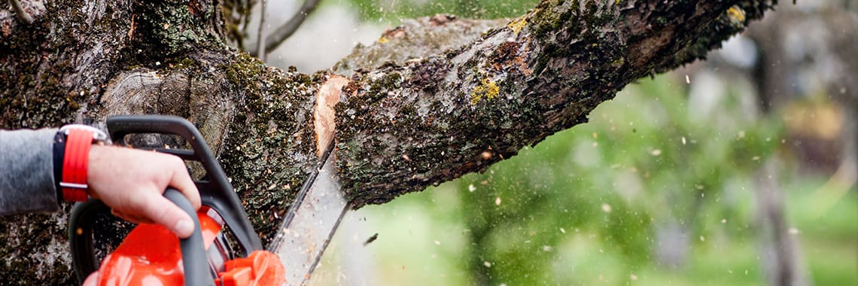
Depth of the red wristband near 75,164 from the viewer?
It's 67.6 cm away.

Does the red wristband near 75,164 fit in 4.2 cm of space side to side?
Yep.

